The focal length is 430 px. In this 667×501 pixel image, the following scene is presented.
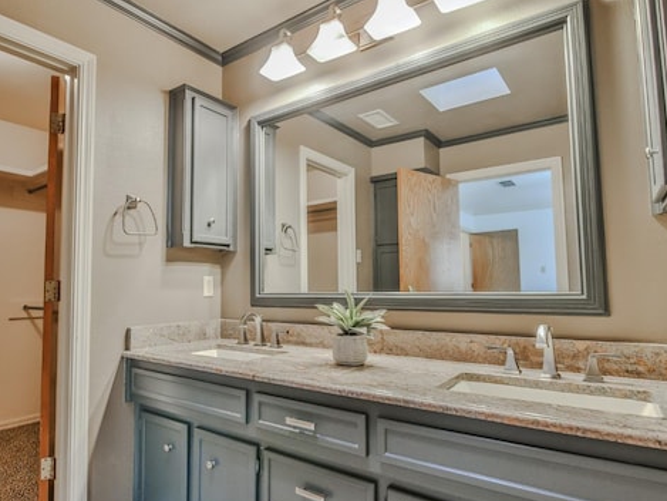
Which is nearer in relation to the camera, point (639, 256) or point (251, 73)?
point (639, 256)

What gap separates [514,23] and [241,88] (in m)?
1.45

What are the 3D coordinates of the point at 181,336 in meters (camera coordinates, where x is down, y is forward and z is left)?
(0.45, 2.16, 0.79)

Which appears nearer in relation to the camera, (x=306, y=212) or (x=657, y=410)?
(x=657, y=410)

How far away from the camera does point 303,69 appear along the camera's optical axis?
2.16 meters

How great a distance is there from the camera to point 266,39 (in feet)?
7.71

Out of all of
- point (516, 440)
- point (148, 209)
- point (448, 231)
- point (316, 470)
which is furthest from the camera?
point (148, 209)

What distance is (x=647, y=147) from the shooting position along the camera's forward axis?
1339 mm

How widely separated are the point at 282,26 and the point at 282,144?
0.61 metres

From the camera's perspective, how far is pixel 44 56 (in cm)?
171

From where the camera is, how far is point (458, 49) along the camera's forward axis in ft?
5.79

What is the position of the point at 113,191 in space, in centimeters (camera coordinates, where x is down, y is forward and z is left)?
(-28, 193, 103)

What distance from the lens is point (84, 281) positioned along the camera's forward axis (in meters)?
1.77

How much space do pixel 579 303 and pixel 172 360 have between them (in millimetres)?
1496

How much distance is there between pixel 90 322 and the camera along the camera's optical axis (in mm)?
1791

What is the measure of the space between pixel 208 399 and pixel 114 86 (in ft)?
4.97

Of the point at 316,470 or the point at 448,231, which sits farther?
the point at 448,231

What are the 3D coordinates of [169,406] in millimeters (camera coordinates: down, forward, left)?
(645, 1720, 681)

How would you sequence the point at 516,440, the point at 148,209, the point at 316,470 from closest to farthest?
the point at 516,440 → the point at 316,470 → the point at 148,209

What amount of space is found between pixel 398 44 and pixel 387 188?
2.05 feet

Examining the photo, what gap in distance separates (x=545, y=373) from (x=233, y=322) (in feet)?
5.07

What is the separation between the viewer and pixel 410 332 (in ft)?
5.88

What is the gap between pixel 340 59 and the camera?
2.10 meters
